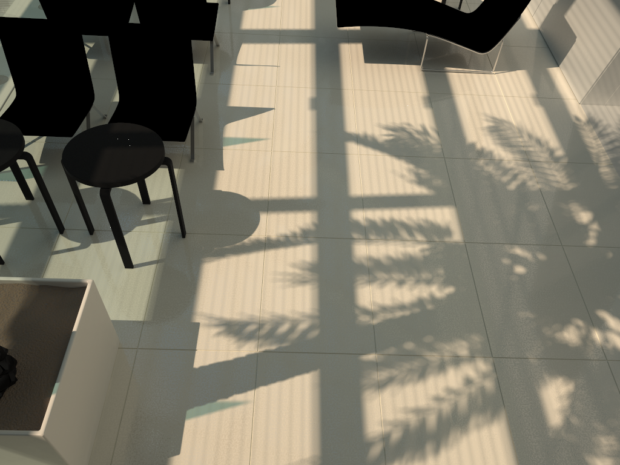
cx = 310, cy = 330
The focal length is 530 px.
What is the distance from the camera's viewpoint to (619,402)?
353 centimetres

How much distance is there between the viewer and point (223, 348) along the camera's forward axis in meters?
3.64

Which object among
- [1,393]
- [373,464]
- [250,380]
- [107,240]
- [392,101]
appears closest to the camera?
[1,393]

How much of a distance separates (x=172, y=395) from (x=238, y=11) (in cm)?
546

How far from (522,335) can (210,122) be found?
3556 mm

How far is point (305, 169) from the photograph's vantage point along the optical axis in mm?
4837

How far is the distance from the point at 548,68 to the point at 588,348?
4.01m

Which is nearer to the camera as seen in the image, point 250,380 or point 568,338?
point 250,380

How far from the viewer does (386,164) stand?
4.93 metres

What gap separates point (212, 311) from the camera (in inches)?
151

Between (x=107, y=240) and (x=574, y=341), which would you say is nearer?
(x=574, y=341)

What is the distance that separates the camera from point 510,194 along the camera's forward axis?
476cm

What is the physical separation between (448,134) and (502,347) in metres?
2.56

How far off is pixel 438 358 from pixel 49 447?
2463mm

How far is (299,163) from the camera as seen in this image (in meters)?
4.88

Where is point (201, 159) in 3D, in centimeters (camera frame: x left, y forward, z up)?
(100, 485, 157)

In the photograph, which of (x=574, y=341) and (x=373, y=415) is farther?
(x=574, y=341)

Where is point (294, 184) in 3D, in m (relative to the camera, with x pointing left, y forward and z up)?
(0.14, 4.70, 1.30)

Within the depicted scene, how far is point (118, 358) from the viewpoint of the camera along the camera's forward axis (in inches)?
140

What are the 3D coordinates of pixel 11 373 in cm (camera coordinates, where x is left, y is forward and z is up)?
(153, 271, -22)

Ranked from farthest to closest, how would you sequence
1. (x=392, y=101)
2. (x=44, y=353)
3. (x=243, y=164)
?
1. (x=392, y=101)
2. (x=243, y=164)
3. (x=44, y=353)

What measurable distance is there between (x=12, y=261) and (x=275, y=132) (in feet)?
8.69

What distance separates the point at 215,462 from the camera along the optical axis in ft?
10.4
